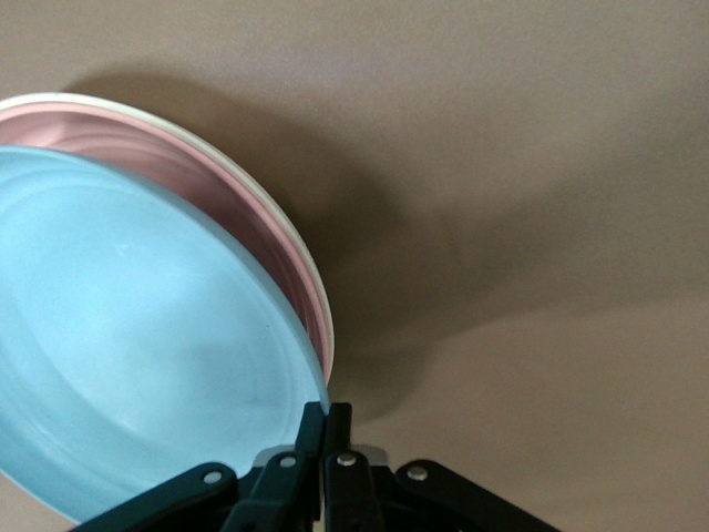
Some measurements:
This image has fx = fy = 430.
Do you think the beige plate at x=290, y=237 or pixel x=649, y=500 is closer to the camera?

The beige plate at x=290, y=237.

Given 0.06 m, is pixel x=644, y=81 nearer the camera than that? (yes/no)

No.

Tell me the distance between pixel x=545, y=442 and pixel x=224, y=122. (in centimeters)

Approximately 21.5 cm.

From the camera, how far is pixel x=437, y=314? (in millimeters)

Approximately 193 mm.

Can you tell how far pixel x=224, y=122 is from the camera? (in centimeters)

Approximately 17.1 cm.

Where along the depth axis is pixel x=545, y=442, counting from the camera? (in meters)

Approximately 0.217 m.

